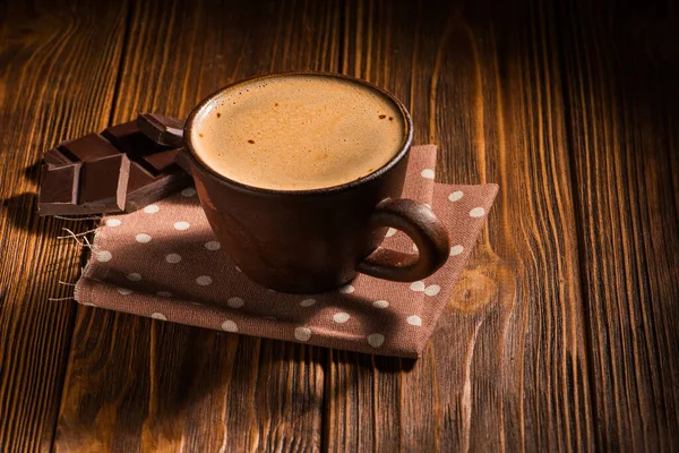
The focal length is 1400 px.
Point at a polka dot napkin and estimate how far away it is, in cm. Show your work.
Pixel: (228, 301)
Edge pixels: (78, 281), (462, 267)
Apparent size = sqrt((462 - 78)^2 + (281 - 267)^2) = 384 px
True size ≈ 14.9 cm
Distance = focal length * true size / apparent size = 1400 * 14.9 / 384 = 54.3 cm
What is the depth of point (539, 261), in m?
0.566
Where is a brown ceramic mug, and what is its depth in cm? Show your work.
Pixel: (319, 220)
Edge pixels: (202, 204), (448, 242)
Apparent size = sqrt((448 - 202)^2 + (242 - 204)^2) = 249 px
True size ≈ 9.1 cm
Distance = focal length * true size / apparent size = 1400 * 9.1 / 249 = 51.2 cm
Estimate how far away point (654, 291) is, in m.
0.551
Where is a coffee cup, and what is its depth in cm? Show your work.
Pixel: (309, 181)
Edge pixels: (196, 107), (440, 265)
Apparent size = sqrt((440 - 196)^2 + (265 - 107)^2) = 291 px
True size ≈ 10.8 cm
Distance = focal length * true size / apparent size = 1400 * 10.8 / 291 = 52.0 cm
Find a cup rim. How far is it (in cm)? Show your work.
Pixel: (303, 191)
Edge pixels: (186, 139), (412, 137)
Apparent size = sqrt((412 - 186)^2 + (139 - 137)^2) = 226 px
True size ≈ 8.3 cm
Distance = focal length * true size / apparent size = 1400 * 8.3 / 226 = 51.4 cm
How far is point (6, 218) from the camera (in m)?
0.587
